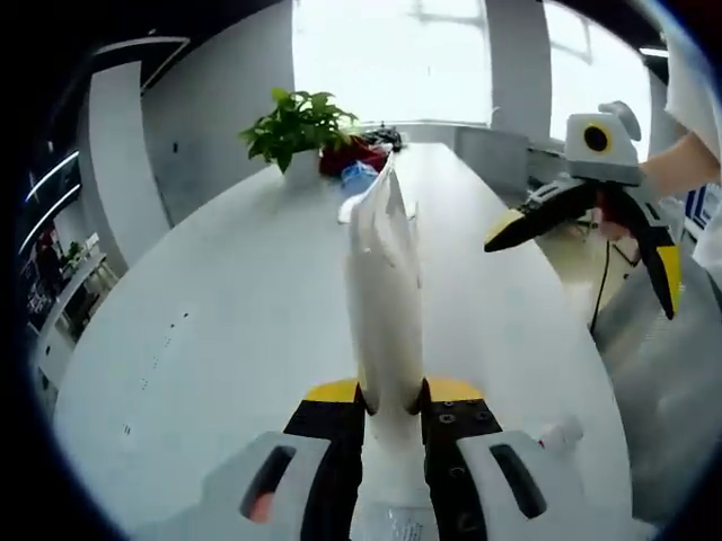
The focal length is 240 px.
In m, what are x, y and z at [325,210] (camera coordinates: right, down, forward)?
(-0.144, -0.163, 0.552)

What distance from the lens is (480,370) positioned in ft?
0.694

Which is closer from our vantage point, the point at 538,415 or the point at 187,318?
the point at 538,415

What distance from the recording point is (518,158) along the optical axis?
45.64 inches

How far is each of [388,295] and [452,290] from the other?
244 mm

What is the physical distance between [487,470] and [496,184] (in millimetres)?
1528

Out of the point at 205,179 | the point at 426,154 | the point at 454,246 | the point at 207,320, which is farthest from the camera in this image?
the point at 205,179

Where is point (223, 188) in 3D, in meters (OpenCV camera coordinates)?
(-1.772, -0.976, 2.055)

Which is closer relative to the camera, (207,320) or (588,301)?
(207,320)

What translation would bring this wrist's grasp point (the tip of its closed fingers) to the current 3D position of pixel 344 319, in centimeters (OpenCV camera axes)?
(-4.5, 0.0, 15.4)

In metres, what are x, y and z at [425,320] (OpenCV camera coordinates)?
(0.047, 0.050, 0.269)

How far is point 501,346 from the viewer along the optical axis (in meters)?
0.230

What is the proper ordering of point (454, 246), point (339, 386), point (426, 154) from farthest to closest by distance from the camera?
point (426, 154)
point (454, 246)
point (339, 386)

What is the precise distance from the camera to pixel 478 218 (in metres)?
0.472

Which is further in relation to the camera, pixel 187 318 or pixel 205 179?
pixel 205 179

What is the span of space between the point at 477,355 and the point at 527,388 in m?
0.065

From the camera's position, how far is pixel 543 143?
5.352 feet

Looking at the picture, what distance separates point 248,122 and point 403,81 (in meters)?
1.463

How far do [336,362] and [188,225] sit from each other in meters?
0.842

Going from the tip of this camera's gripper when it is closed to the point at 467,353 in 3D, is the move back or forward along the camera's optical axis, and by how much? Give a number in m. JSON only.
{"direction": "forward", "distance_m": 0.104}

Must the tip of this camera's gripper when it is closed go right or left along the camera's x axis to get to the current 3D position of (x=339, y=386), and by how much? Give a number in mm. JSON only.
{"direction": "left", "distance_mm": 18}

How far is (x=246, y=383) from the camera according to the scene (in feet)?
0.684

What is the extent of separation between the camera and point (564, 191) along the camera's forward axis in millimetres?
164

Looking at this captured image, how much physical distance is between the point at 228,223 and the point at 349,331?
0.564 m

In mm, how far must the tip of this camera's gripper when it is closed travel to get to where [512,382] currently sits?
156

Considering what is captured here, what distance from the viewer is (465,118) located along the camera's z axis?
1.663m

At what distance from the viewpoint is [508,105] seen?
146.8cm
